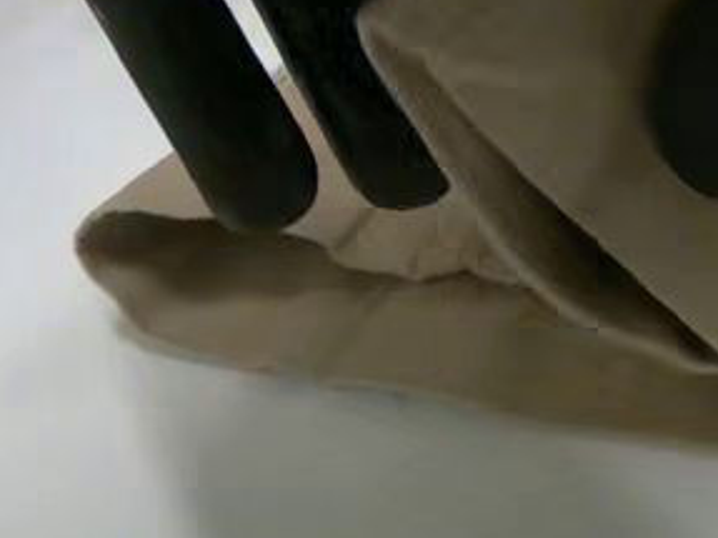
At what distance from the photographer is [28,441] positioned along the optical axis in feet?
0.679

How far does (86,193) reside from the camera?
0.937 ft

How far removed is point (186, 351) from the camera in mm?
210

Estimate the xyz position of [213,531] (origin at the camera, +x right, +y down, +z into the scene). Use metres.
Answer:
(-0.023, 0.043, 0.170)

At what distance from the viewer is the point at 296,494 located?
0.556 ft

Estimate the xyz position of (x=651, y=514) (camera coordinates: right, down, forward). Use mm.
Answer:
(44, 37, 144)

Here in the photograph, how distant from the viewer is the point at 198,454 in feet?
0.607

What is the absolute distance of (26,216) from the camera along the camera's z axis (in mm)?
288

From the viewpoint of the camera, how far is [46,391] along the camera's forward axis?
217 mm

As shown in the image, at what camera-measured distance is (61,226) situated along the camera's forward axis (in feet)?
0.905

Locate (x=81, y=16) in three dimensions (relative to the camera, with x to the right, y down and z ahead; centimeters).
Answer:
(-11.5, -10.7, 42.9)

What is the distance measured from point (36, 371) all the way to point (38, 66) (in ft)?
0.672

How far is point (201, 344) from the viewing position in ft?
0.686
